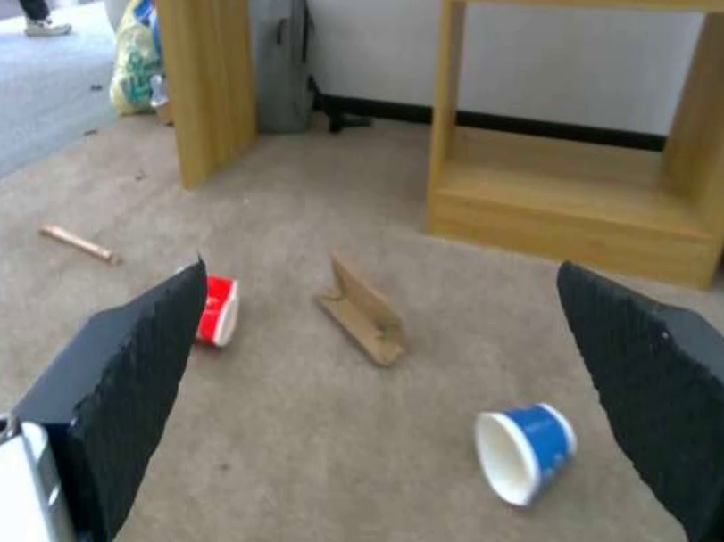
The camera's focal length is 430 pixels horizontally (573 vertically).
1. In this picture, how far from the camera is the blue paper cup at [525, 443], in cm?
52.6 cm, roughly.
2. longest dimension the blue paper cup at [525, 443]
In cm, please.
Around 12.7 cm long.
